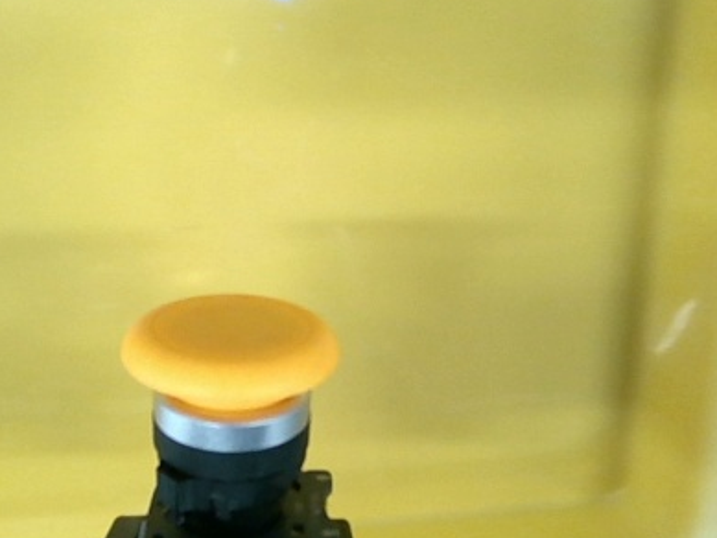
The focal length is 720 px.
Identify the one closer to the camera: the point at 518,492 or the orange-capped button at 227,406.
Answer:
The orange-capped button at 227,406.
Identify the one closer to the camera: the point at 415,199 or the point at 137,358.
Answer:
The point at 137,358.
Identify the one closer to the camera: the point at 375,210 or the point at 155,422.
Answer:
The point at 155,422.
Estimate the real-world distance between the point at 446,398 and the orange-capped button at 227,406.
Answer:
Roughly 13.9 cm.
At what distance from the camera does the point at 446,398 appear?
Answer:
Roughly 24.7 cm.
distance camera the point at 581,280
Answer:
Roughly 23.3 cm.
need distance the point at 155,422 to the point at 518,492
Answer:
Roughly 17.8 cm.
